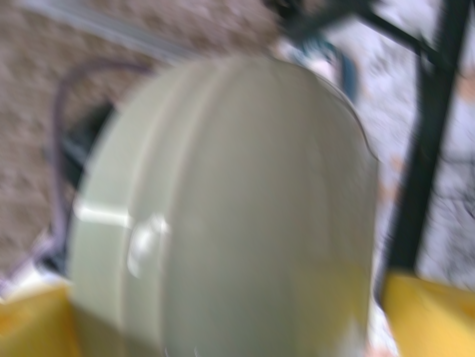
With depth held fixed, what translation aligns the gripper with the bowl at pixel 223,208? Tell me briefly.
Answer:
You'd go 5 mm to the left and 36 mm up.
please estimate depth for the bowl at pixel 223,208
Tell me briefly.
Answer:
The camera is 69 mm from the bowl at pixel 223,208.
